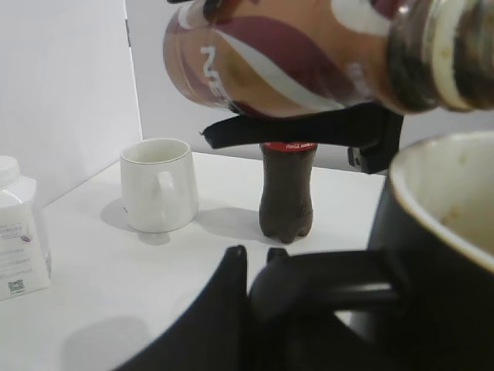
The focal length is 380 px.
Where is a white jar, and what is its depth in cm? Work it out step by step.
Location: (18, 224)
Edges: (25, 176), (25, 294)
Span in pixels = 294 - 176 = 118 px
Actual span ≈ 10.9 cm
Depth = focal length · actual span / span in pixels = 380 · 10.9 / 118 = 35.1 cm
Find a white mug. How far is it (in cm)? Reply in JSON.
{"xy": [158, 185], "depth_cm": 42.4}
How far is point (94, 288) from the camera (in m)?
0.365
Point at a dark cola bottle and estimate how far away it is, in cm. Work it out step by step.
Location: (287, 190)
Edges: (263, 192), (311, 193)
Span in pixels = √((311 - 263)² + (193 - 192)²) = 48 px
Actual span ≈ 5.4 cm
Depth = focal length · actual span / span in pixels = 380 · 5.4 / 48 = 42.8 cm
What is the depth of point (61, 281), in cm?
37.4
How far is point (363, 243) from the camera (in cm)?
43.2
